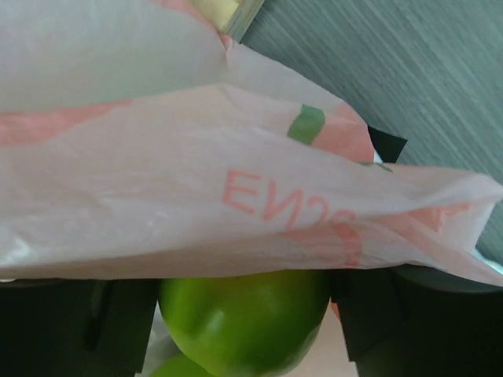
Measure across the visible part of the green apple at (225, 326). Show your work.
Physical size ≈ 5.8 cm
Endpoints: (170, 331), (321, 320)
Apparent size = √((321 − 170)² + (331 − 320)²) = 151 px
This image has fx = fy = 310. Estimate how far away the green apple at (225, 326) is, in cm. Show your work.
Depth = focal length × physical size / apparent size = 310 × 5.8 / 151 = 11.9 cm
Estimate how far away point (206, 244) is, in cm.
8.1
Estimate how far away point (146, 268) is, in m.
0.082
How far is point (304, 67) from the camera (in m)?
0.177
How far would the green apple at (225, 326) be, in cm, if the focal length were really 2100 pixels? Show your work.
Depth = focal length × physical size / apparent size = 2100 × 5.8 / 151 = 80.7 cm
